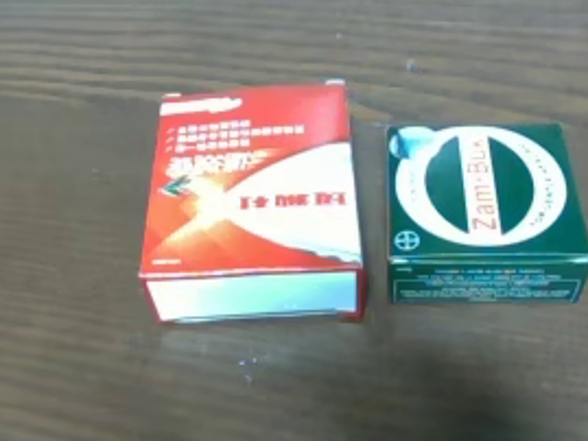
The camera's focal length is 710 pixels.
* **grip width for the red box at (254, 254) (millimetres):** 69
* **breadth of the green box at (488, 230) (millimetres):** 61
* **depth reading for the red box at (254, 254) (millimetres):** 226
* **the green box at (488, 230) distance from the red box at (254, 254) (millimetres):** 75
